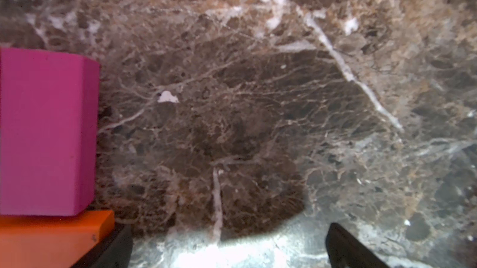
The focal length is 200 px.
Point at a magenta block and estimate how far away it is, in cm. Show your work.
Location: (49, 82)
Edges: (47, 215), (50, 52)
Apparent size = √((50 − 47)² + (215 − 52)²) = 163 px
Actual size ≈ 6.0 cm
Distance from the camera = focal length × actual size ÷ apparent size = 200 × 6.0 ÷ 163 = 7.4 cm
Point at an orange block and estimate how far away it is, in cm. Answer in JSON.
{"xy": [7, 254], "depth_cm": 7.8}
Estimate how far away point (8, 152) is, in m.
0.08
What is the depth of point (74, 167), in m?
0.08
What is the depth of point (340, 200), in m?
0.11
